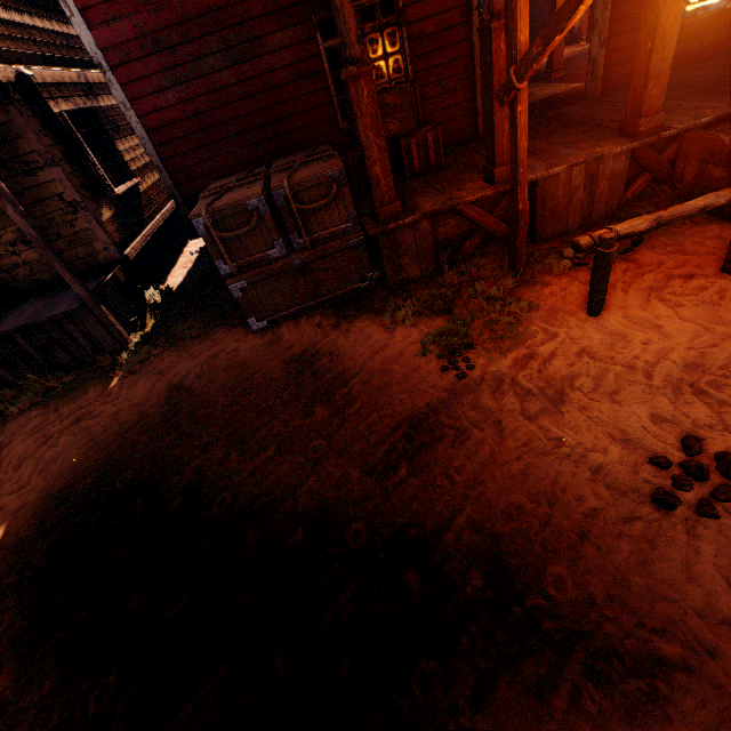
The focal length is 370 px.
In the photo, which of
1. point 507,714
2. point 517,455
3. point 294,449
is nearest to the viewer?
point 507,714

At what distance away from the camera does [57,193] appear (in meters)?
6.31

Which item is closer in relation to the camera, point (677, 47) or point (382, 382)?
point (382, 382)

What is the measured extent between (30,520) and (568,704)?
16.5 ft

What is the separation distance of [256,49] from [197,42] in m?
0.88

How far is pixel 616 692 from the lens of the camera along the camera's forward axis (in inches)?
74.2

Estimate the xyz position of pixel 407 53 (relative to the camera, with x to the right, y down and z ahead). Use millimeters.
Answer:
(695, -5205, 6090)

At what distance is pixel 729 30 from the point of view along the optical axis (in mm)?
6785

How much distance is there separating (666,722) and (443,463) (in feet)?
5.93

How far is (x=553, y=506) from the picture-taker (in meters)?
2.64

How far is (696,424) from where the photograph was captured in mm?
2814

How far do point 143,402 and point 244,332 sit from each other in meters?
1.70

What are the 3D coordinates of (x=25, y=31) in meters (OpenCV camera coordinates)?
(-5.99, -5.89, 6.45)

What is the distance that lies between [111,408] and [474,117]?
789 centimetres

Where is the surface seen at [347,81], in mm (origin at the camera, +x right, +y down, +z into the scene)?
(-194, -3105, 3998)

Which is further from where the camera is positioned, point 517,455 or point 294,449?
point 294,449

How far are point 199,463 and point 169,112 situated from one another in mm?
5826

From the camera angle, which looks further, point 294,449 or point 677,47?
point 677,47

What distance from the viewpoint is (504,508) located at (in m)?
2.72

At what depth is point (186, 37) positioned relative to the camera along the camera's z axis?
5.53m

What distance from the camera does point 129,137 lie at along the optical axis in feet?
29.9

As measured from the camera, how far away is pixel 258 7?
5.48 m

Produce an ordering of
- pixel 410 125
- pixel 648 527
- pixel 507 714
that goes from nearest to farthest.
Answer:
pixel 507 714 < pixel 648 527 < pixel 410 125
